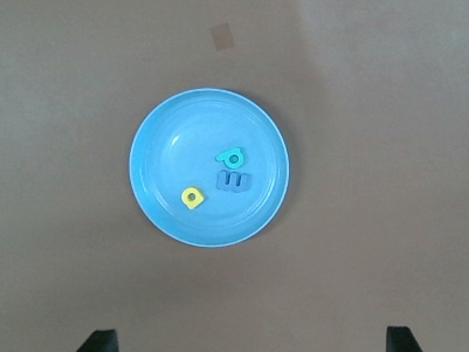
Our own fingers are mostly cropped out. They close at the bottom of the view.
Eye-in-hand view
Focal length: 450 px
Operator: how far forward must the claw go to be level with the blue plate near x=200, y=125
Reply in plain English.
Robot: The blue plate near x=200, y=125 lies ahead of the gripper tips, along the gripper axis, by 41.4 cm.
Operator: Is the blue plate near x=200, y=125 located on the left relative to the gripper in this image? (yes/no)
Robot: Yes.
